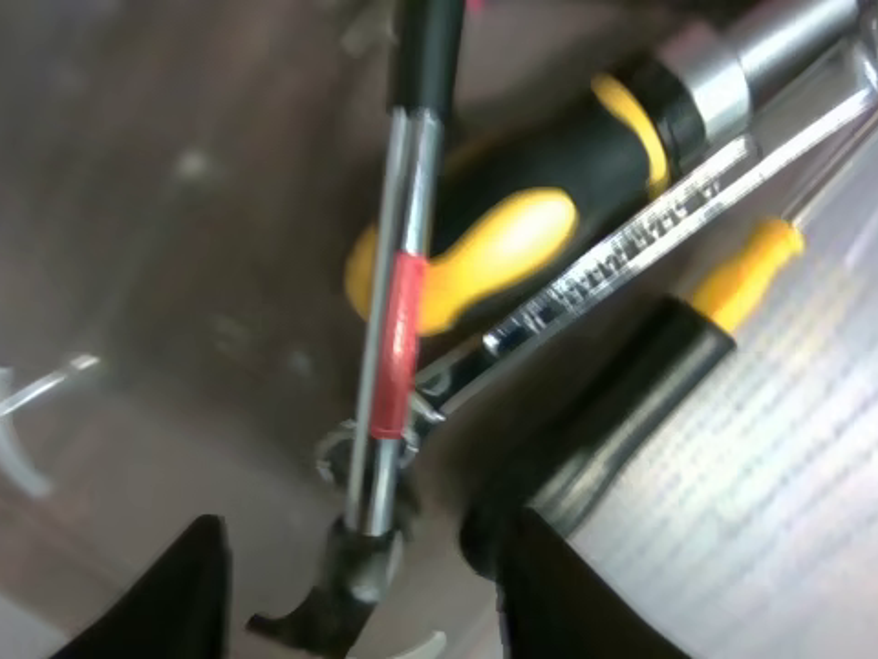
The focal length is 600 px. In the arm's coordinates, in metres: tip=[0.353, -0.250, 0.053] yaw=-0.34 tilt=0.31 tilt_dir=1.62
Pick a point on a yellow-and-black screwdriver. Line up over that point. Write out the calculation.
Yellow-and-black screwdriver: at (535, 198)
Where the gripper would land: (410, 438)
Offset right in the image ≈ 0.024 m
Offset up in the image ≈ 0.055 m
Image right, in the arm's axes = (cos(yaw), sin(yaw)) = (cos(-0.34), sin(-0.34)) = (0.943, -0.333)
Image up, in the arm's axes = (-sin(yaw), cos(yaw)) = (0.333, 0.943)
Move = offset right · image right + offset up · image up = 0.024 · (0.943, -0.333) + 0.055 · (0.333, 0.943) = (0.041, 0.044) m
New position = tip + move = (0.353, -0.250) + (0.041, 0.044) = (0.394, -0.206) m
Distance to move = √(0.041² + 0.044²) = 0.060 m
Already lined up (within 0.02 m)? 0.060 ≥ 0.02, so no
